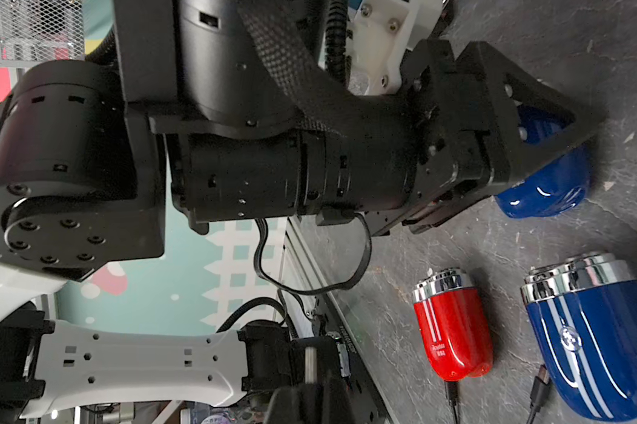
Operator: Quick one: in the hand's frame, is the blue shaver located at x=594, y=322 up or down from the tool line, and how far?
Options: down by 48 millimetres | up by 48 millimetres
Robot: down by 48 millimetres
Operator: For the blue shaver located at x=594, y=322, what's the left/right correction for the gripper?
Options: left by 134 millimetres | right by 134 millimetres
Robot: right by 134 millimetres
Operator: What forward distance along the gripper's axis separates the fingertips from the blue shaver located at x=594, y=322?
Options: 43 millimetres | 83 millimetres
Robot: 83 millimetres
